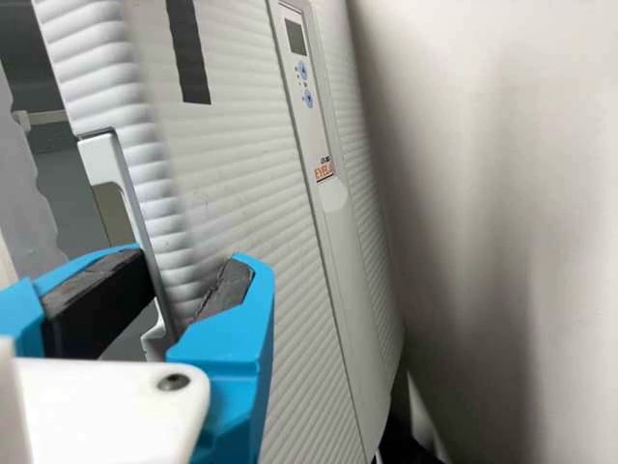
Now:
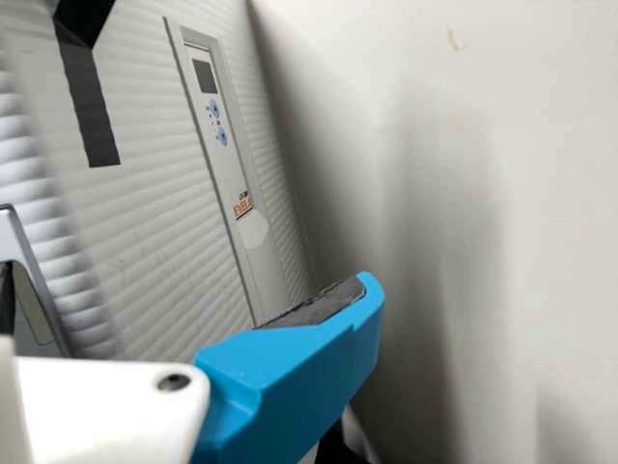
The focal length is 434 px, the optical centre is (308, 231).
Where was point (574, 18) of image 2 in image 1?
out of view
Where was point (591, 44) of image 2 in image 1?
out of view
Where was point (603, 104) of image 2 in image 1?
out of view
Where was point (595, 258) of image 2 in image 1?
out of view
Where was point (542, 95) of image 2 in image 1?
out of view
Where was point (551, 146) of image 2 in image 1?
out of view
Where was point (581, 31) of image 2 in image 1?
out of view
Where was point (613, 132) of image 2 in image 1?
out of view
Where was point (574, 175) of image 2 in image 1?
out of view
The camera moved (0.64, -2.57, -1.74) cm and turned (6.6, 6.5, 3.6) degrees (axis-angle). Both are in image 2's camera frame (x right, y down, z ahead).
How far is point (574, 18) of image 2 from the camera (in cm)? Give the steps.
Same point in image 1: out of view, so can't triangulate
Depth by eye ≈ 27.0 cm
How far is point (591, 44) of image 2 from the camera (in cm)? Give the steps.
Same point in image 1: out of view, so can't triangulate
Depth by eye ≈ 27.0 cm
